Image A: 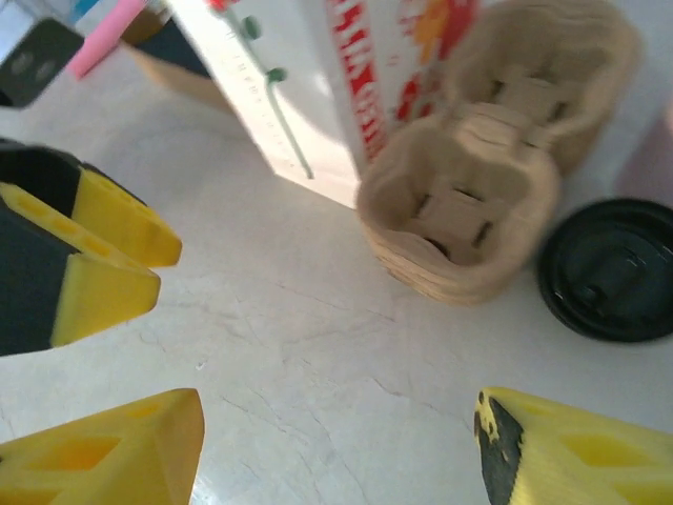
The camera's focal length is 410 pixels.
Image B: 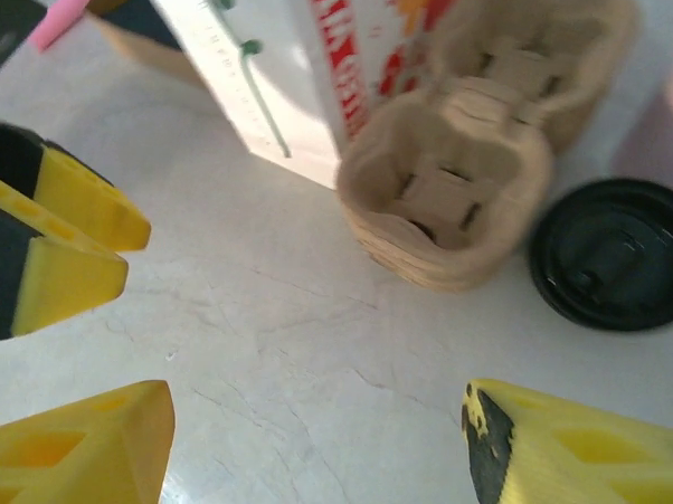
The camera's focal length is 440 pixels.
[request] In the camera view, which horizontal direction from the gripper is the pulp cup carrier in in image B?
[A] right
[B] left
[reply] A
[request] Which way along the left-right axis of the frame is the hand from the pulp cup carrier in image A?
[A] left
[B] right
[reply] A
